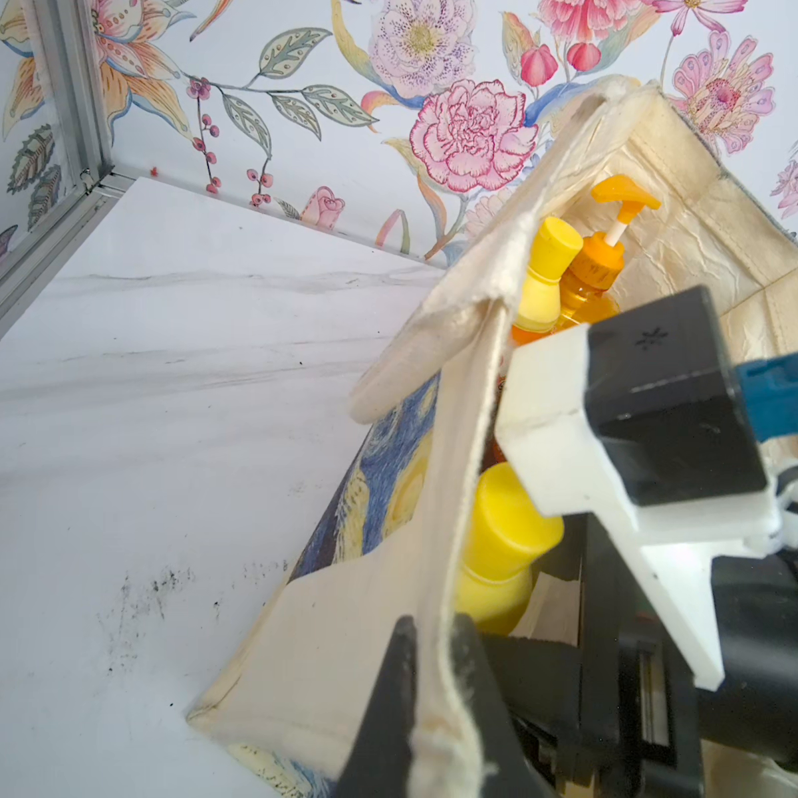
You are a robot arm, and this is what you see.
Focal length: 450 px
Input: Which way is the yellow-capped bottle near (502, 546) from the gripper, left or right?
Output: I'd say right.
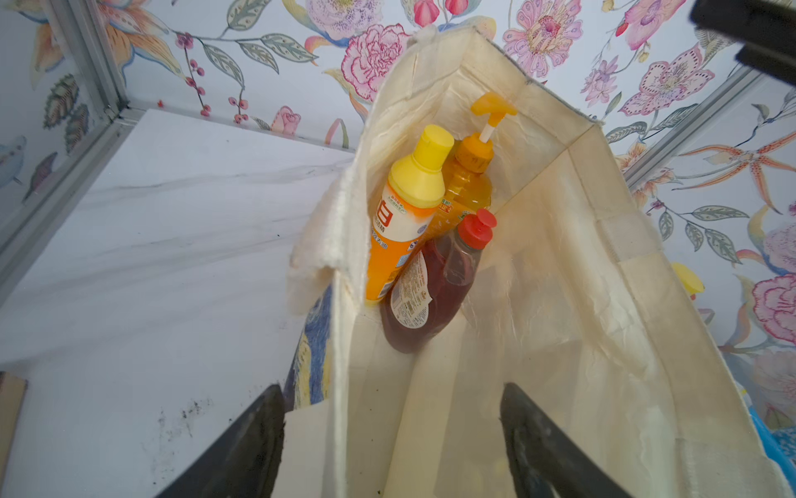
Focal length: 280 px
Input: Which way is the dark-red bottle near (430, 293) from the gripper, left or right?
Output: I'd say right.
